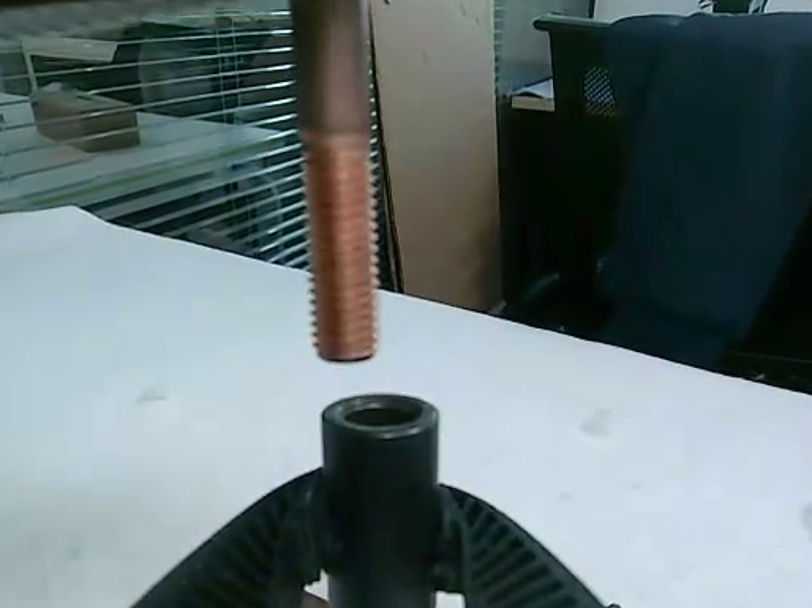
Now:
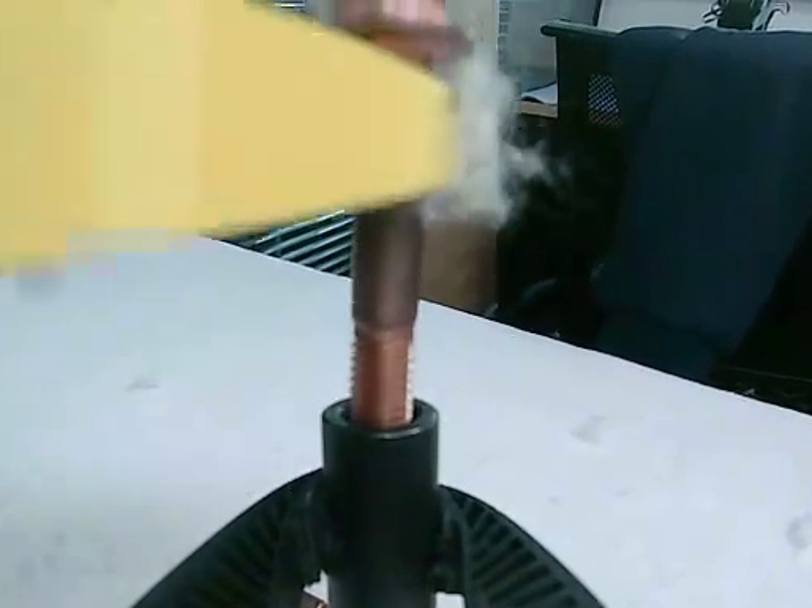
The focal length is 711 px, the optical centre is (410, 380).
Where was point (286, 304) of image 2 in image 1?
[290, 310]
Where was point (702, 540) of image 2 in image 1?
[715, 529]
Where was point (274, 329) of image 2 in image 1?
[278, 336]
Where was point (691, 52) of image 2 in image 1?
[684, 38]
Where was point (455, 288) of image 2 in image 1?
[460, 287]
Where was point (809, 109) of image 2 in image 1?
[806, 90]
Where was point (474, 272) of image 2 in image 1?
[480, 271]
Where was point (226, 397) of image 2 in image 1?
[233, 405]
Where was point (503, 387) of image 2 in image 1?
[509, 384]
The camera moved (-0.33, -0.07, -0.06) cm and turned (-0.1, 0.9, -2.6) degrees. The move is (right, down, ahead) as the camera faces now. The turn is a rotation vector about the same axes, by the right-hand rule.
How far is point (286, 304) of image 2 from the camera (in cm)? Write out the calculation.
Match in image 1: (290, 310)
Lens distortion: small
With the camera's turn undone = (290, 310) rotated by (0.1, -0.9, 2.6) degrees = (282, 303)
Shift in x = 282 - 286 = -4 px, too small to triangulate
Estimated depth ≈ 48.5 cm
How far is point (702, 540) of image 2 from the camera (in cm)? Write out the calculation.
Match in image 1: (715, 529)
Lens distortion: small
With the camera's turn undone = (715, 529) rotated by (0.1, -0.9, 2.6) degrees = (695, 540)
Shift in x = 695 - 702 = -7 px, too small to triangulate
Estimated depth ≈ 30.8 cm
